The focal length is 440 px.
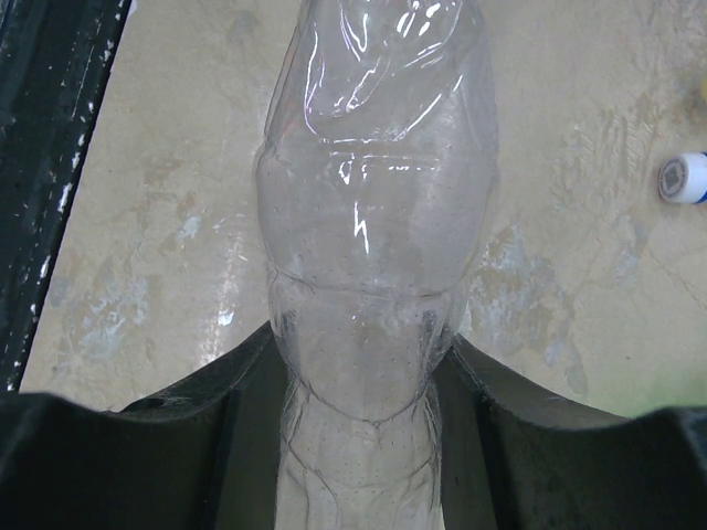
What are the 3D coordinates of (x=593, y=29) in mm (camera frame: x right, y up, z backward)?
(152, 159, -281)

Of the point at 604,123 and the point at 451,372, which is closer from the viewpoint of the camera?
the point at 451,372

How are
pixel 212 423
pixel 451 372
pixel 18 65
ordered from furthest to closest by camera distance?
1. pixel 18 65
2. pixel 451 372
3. pixel 212 423

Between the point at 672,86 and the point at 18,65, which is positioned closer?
the point at 18,65

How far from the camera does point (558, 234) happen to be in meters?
0.275

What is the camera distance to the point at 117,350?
0.259 meters

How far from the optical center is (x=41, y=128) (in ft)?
0.844

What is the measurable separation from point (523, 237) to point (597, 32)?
0.146 meters

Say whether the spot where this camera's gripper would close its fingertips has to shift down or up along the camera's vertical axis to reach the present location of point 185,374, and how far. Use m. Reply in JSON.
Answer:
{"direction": "down", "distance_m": 0.044}

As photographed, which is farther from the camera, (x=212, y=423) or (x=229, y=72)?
(x=229, y=72)

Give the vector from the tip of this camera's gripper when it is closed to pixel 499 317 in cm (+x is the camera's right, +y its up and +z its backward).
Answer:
(8.7, -1.1, -12.2)

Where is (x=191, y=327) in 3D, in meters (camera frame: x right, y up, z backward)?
(-0.103, -0.034, -0.262)

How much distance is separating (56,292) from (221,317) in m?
0.100

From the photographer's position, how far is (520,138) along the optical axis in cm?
27.6

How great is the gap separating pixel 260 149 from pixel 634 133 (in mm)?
241

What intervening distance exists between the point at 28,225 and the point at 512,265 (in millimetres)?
294

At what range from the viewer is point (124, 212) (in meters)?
0.262

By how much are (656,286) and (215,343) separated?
0.922 ft

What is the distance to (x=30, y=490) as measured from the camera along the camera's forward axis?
0.118 feet

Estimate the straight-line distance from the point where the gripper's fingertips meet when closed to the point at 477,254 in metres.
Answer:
0.144

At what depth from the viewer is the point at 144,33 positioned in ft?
0.873

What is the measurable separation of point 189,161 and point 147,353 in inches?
4.70

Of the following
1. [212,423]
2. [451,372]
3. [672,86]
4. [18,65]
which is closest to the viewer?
[212,423]

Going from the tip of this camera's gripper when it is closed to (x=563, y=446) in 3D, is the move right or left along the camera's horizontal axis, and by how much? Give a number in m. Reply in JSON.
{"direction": "right", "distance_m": 0.023}

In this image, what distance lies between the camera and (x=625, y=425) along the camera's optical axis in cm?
3.9

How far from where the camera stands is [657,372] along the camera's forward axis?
0.904ft

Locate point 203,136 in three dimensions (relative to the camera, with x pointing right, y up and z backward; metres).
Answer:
(-0.097, 0.083, -0.266)
